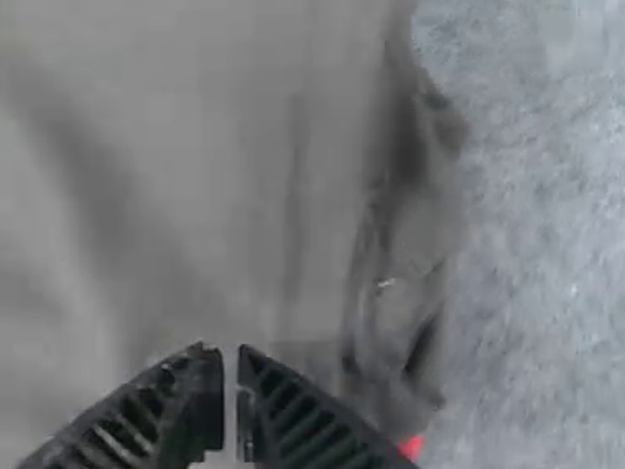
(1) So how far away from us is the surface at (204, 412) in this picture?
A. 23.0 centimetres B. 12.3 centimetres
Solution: B.
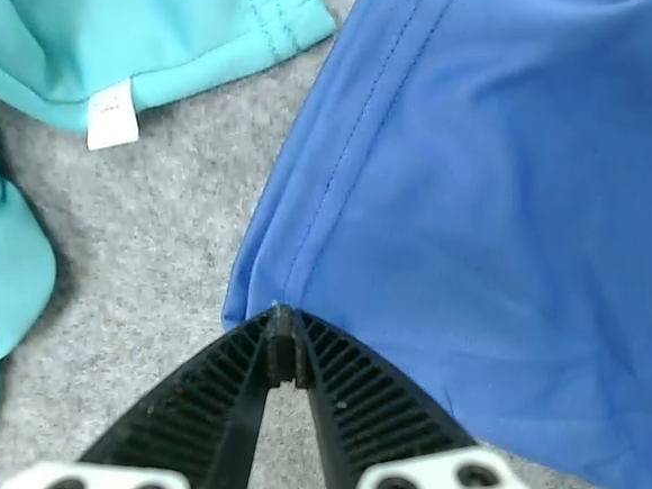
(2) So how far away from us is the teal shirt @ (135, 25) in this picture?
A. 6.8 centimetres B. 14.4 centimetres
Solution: B.
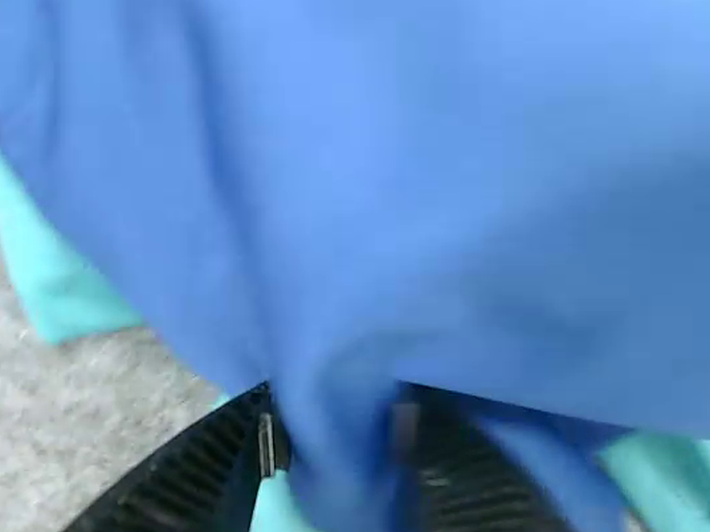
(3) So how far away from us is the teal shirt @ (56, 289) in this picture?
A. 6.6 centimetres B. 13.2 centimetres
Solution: B.
